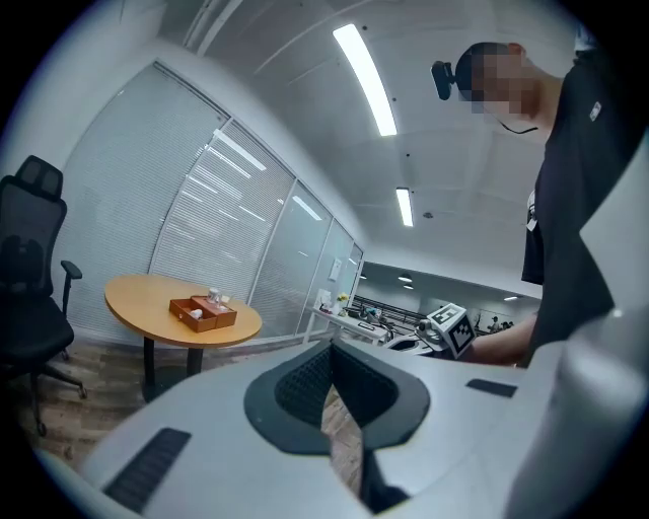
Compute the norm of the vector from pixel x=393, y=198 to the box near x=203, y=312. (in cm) 373.4cm
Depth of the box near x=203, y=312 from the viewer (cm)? 63.2cm
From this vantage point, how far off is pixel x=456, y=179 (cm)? 221.7cm
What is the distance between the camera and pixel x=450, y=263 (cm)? 325.7cm
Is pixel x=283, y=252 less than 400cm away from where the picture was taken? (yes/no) yes
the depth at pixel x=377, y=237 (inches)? 175.1in
